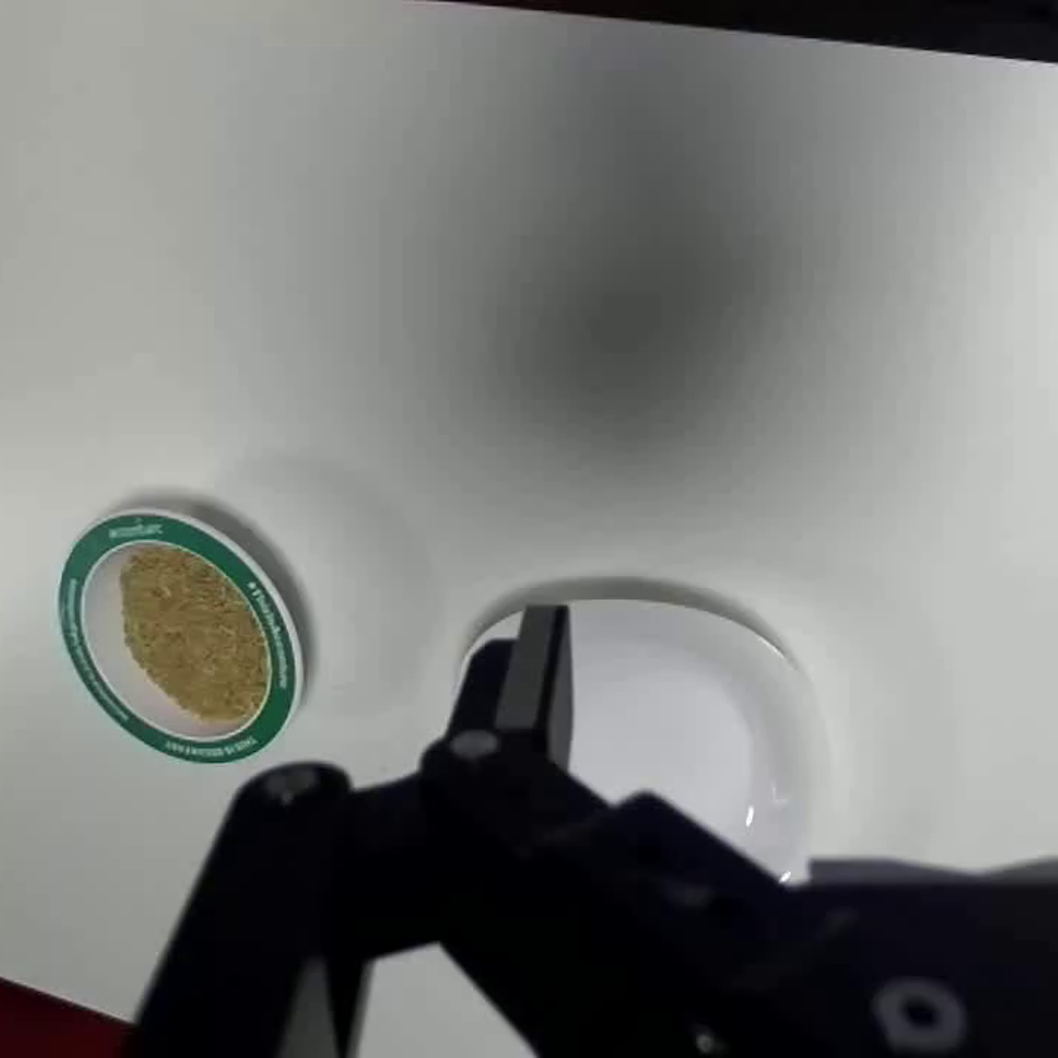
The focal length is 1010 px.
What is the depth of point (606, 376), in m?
0.521
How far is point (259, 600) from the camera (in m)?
0.564
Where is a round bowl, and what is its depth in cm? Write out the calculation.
Location: (106, 634)
Edges: (81, 537), (277, 733)
Size in pixels = sqrt((277 - 81)^2 + (733 - 537)^2) = 277 px
Actual size ≈ 16.1 cm
Distance from the camera = focal length * actual size / size in pixels = 1010 * 16.1 / 277 = 58.7 cm
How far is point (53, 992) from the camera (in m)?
0.794
